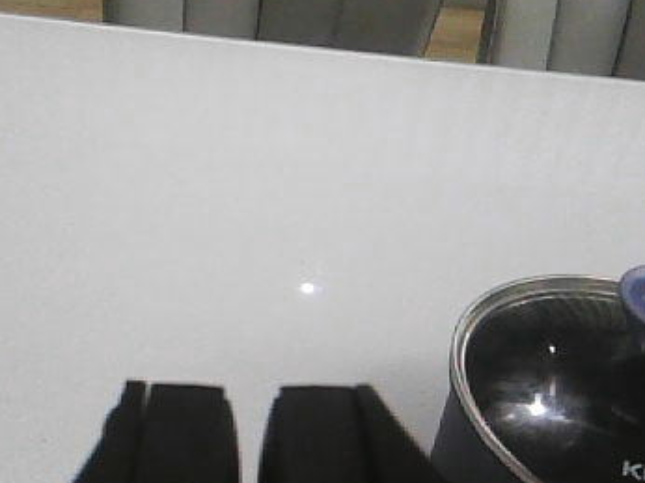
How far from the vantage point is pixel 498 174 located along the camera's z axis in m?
0.741

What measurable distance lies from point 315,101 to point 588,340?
0.444 meters

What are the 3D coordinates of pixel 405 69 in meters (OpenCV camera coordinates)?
(0.080, -0.167, 0.899)

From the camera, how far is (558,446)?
359 mm

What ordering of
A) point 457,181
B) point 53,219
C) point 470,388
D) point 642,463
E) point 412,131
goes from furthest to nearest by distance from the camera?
1. point 412,131
2. point 457,181
3. point 53,219
4. point 470,388
5. point 642,463

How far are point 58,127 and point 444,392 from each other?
1.211ft

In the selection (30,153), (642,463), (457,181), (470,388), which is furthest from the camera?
(457,181)

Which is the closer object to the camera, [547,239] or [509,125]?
[547,239]

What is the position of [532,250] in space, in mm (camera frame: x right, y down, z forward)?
(145, 6, 651)

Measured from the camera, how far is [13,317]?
504 millimetres

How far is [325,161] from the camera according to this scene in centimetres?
71.5

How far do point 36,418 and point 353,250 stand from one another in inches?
9.80

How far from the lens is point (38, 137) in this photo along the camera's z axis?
67.8 cm

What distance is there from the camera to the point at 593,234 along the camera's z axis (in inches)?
26.94

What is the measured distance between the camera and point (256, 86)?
32.06 inches

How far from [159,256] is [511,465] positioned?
0.968 feet

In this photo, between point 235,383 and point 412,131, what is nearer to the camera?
point 235,383

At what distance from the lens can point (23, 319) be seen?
50.5 centimetres

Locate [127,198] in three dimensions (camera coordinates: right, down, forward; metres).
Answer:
(-0.135, -0.030, 0.627)

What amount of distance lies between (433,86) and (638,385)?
53.7 centimetres

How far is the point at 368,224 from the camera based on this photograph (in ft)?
2.120

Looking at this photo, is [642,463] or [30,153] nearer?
[642,463]
